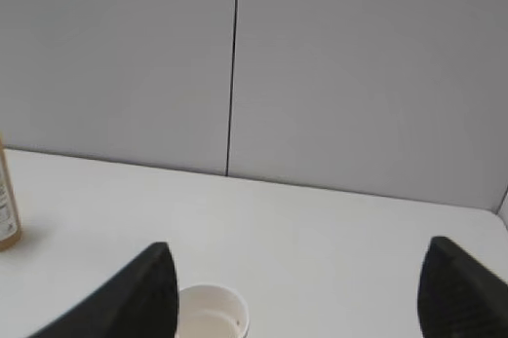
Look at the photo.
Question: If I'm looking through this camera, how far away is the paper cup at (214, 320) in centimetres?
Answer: 39.1 centimetres.

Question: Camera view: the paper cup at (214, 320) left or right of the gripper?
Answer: Left.

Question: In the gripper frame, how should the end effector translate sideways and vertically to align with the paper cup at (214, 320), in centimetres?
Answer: Left: 6.8 centimetres; down: 19.2 centimetres.

